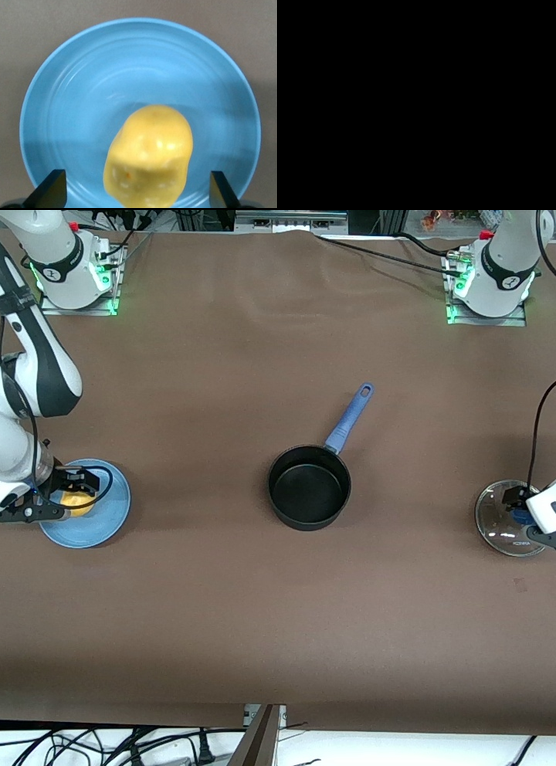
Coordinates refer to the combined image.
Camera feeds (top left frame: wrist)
Please work out how wide the potato near column 149, row 160 is.

About 7 centimeters.

How far away does the potato near column 149, row 160 sit from the point where this was shot?

About 18 centimeters.

How far does the blue plate near column 78, row 98 lie from the point of view of this shot?

About 22 centimeters.

